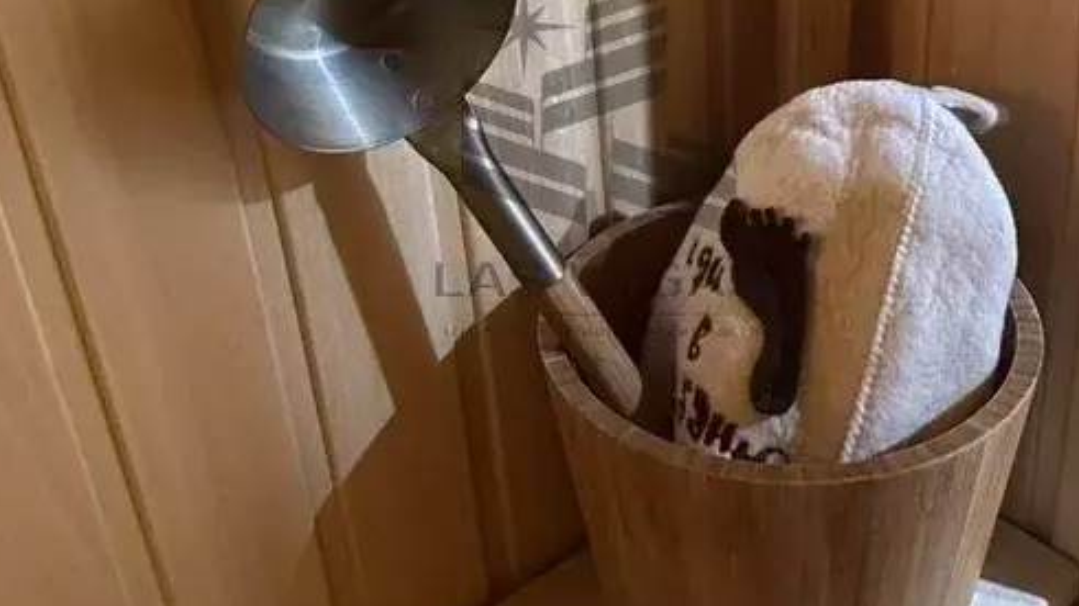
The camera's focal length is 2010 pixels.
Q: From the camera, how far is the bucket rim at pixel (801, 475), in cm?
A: 97.2cm.
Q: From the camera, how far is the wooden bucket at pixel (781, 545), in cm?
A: 99.0cm.
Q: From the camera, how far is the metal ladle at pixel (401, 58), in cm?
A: 99.5cm.
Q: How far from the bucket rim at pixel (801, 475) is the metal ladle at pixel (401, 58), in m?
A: Roughly 0.283m.
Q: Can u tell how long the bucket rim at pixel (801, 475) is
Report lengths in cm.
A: About 23.8cm.
